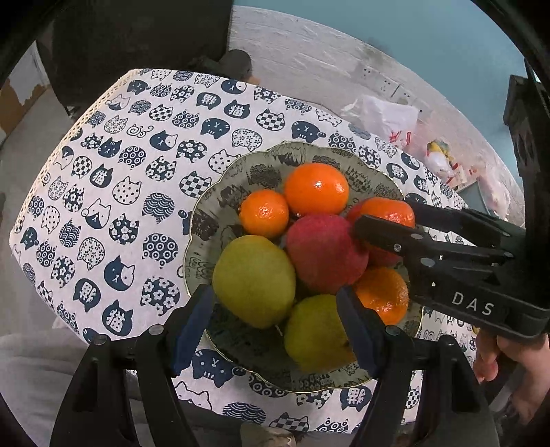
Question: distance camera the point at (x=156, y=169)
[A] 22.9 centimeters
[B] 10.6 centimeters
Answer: A

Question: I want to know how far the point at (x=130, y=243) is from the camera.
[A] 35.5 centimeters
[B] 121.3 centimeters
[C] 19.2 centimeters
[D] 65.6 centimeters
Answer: C

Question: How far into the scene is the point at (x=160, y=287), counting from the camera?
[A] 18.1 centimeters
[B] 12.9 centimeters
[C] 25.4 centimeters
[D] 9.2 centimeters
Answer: A

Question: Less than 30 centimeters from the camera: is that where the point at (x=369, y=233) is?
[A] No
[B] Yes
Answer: B

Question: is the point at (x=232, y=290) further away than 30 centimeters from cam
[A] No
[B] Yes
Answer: A

